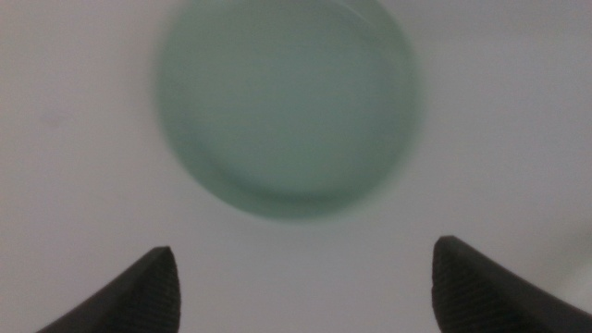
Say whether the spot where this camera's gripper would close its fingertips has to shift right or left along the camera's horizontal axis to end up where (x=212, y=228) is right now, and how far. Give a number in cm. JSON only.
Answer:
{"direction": "left", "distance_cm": 6.4}

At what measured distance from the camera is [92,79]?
306 mm

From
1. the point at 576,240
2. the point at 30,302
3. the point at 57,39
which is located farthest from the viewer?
the point at 57,39

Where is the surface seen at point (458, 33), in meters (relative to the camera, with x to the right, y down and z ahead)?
(0.123, -0.106, 0.329)

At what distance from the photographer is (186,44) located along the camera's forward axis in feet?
1.032

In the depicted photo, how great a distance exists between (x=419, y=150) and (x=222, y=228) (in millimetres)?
151

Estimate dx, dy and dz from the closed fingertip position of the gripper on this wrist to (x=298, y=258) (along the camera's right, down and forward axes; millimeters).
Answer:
(-5, 32, 164)

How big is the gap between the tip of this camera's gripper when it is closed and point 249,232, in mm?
171

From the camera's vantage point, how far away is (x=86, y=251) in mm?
278

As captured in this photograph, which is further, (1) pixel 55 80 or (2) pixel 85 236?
(1) pixel 55 80

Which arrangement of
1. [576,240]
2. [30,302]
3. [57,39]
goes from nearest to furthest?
1. [30,302]
2. [576,240]
3. [57,39]

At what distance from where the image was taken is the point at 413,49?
1.061 feet

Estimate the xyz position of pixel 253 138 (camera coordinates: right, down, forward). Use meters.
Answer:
(-0.034, -0.022, 0.300)

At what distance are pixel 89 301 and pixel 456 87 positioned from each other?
0.970 ft

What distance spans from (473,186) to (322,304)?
0.135m

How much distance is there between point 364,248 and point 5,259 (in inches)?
9.37

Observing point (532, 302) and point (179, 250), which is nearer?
point (532, 302)

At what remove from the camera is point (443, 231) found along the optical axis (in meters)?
0.291

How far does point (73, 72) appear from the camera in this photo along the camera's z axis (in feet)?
1.006

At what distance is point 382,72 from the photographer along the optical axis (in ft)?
1.040

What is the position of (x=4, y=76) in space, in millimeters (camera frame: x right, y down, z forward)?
(-215, -67, 304)

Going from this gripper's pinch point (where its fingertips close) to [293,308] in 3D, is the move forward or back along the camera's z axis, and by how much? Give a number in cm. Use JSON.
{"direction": "forward", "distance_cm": 15.6}

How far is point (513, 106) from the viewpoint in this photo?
31.6cm

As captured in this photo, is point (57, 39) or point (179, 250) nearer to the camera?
point (179, 250)

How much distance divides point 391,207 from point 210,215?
0.126 metres

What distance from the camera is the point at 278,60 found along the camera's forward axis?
315 millimetres

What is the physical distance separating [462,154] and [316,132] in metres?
0.107
